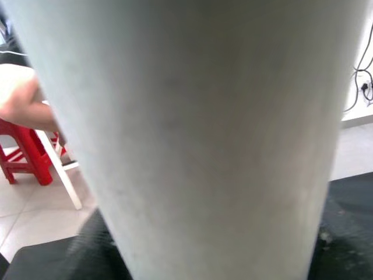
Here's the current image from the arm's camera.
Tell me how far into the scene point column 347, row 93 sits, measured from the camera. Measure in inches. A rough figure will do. approximately 2 inches
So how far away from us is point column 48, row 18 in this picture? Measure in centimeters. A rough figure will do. approximately 4 centimeters
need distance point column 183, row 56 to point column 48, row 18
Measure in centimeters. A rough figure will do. approximately 3 centimeters
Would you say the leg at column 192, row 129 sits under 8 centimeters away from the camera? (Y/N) Y
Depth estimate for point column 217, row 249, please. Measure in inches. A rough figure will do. approximately 2 inches
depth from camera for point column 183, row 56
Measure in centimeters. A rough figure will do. approximately 4 centimeters
